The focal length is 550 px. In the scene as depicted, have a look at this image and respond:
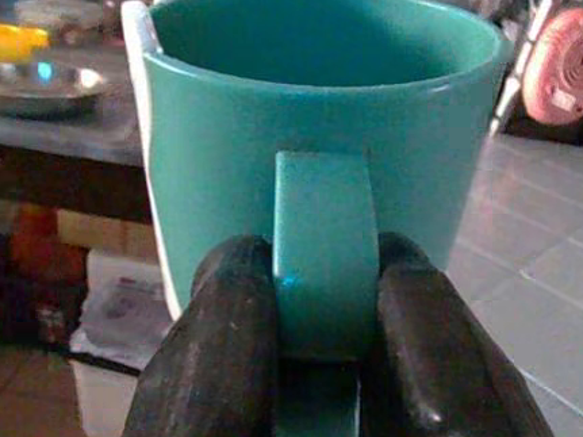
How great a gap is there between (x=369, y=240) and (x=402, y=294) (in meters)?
0.010

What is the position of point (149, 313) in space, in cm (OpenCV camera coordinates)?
(-26.6, 17.7, 100.3)

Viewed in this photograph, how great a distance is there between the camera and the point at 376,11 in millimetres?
166

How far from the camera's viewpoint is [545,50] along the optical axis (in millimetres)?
705

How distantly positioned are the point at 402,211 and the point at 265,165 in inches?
1.22

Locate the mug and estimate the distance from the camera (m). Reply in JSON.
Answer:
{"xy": [315, 141], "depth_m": 0.090}

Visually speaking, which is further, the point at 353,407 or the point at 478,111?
the point at 478,111

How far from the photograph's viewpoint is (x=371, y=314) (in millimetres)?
73

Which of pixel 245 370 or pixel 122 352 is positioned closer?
pixel 245 370

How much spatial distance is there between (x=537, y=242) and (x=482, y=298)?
0.427 feet

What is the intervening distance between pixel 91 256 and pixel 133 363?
0.920 ft

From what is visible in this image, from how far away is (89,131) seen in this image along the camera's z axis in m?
0.542

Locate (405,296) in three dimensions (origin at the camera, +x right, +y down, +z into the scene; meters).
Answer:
(0.014, 0.010, 0.070)

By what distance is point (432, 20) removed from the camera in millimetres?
157

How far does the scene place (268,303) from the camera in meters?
0.070

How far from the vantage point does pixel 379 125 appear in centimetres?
9.1

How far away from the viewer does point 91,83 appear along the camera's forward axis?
2.064 feet

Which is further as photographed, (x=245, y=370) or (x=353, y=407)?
(x=353, y=407)
